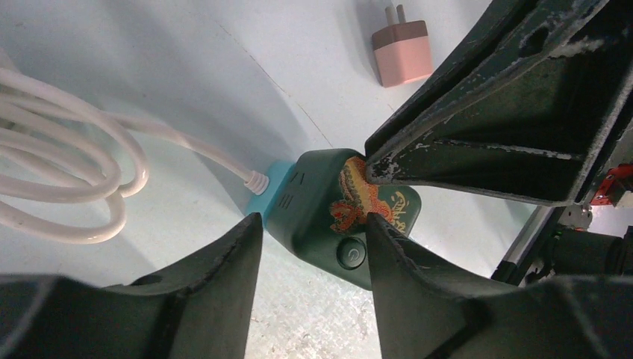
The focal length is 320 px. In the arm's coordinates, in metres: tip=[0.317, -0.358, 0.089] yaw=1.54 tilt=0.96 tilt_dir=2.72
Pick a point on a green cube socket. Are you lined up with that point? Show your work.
Green cube socket: pixel (326, 198)
Spot straight below the gripper: (313, 218)
Gap right in the picture ≈ 0.005 m
Gap up in the picture ≈ 0.009 m
Picture right, in the arm's axes = (cos(yaw), sin(yaw)) = (cos(1.54), sin(1.54)) = (0.031, 1.000)
Picture up, in the arm's axes = (-sin(yaw), cos(yaw)) = (-1.000, 0.031)
Move = gap right × picture right + gap up × picture up = 0.005 × (0.031, 1.000) + 0.009 × (-1.000, 0.031) = (-0.009, 0.005) m
Goal = tip + move = (0.317, -0.358) + (-0.009, 0.005) = (0.308, -0.353) m
Length of the move = √((-0.009)² + 0.005²) = 0.010 m
Lined up (within 0.02 m)? 0.010 < 0.02, so yes
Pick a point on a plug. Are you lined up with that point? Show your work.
Plug: pixel (401, 44)
Spot straight below the gripper: (313, 218)
Gap right in the picture ≈ 0.103 m
Gap up in the picture ≈ 0.118 m
Picture right, in the arm's axes = (cos(yaw), sin(yaw)) = (cos(1.54), sin(1.54)) = (0.031, 1.000)
Picture up, in the arm's axes = (-sin(yaw), cos(yaw)) = (-1.000, 0.031)
Move = gap right × picture right + gap up × picture up = 0.103 × (0.031, 1.000) + 0.118 × (-1.000, 0.031) = (-0.115, 0.107) m
Goal = tip + move = (0.317, -0.358) + (-0.115, 0.107) = (0.202, -0.251) m
Length of the move = √((-0.115)² + 0.107²) = 0.157 m
Lined up (within 0.02 m)? 0.157 ≥ 0.02, so no
